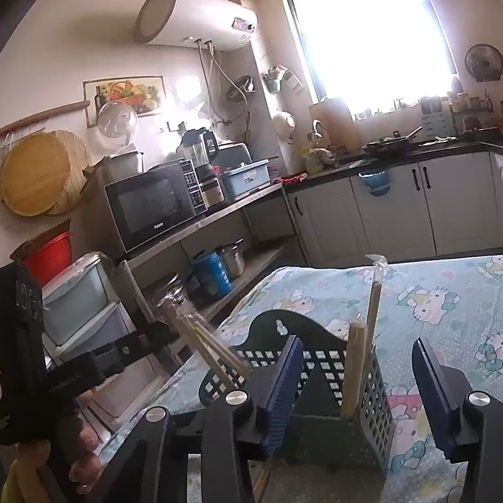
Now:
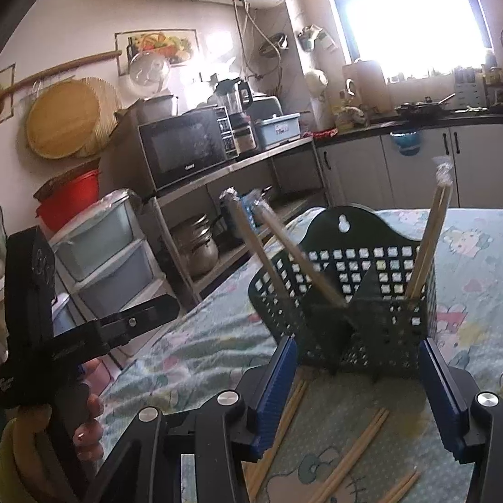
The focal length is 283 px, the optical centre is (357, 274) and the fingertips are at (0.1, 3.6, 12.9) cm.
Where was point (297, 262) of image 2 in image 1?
[235, 368]
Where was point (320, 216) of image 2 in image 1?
[257, 318]
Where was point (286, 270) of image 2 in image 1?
[230, 374]
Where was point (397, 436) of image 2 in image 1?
out of view
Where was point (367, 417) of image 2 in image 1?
out of view
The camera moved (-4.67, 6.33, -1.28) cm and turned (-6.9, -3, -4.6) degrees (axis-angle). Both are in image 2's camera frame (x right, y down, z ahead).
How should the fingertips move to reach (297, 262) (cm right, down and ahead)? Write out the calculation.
Match in image 1: (235, 368)
Lens distortion: too large to triangulate
Depth ≈ 26.2 cm
Right of the camera ≈ -5.7 cm
Down from the camera ≈ -1.2 cm
Offset = (right, down, depth) − fingertips = (-5.7, -1.2, 26.2) − (0.1, 3.6, 12.9) = (-5.8, -4.8, 13.3) cm
Is that point where the fingertips would close? no
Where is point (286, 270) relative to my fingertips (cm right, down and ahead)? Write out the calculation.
Match in image 1: (230, 374)
Lens distortion: too large to triangulate
Depth ≈ 32.3 cm
Right of the camera ≈ -8.3 cm
Down from the camera ≈ -0.5 cm
Offset = (right, down, depth) − fingertips = (-8.3, -0.5, 32.3) − (0.1, 3.6, 12.9) = (-8.4, -4.1, 19.4) cm
Is that point where the fingertips would close? no
